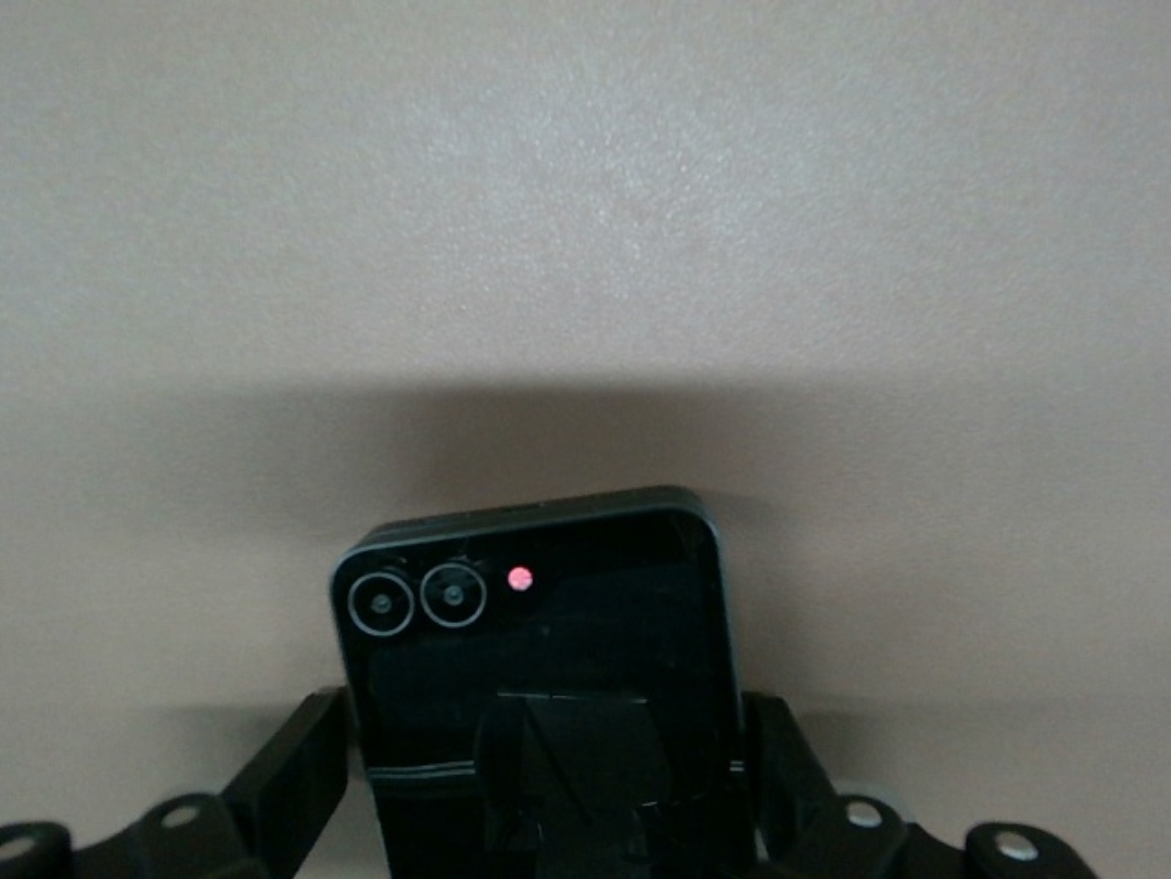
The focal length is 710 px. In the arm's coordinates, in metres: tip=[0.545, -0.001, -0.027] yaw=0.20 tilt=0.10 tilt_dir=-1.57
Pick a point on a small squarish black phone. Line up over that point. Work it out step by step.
Small squarish black phone: at (542, 671)
Where the gripper would land: (546, 715)
Offset right in the picture ≈ 0.003 m
Offset up in the picture ≈ 0.029 m
Picture right, in the arm's axes = (cos(yaw), sin(yaw)) = (cos(0.20), sin(0.20)) = (0.980, 0.199)
Picture up, in the arm's axes = (-sin(yaw), cos(yaw)) = (-0.199, 0.980)
Move = offset right · picture right + offset up · picture up = 0.003 · (0.980, 0.199) + 0.029 · (-0.199, 0.980) = (-0.003, 0.029) m
Goal = tip + move = (0.545, -0.001) + (-0.003, 0.029) = (0.542, 0.028) m
Distance to move = √((-0.003)² + 0.029²) = 0.029 m
Lined up already (within 0.02 m)? 0.029 ≥ 0.02, so no
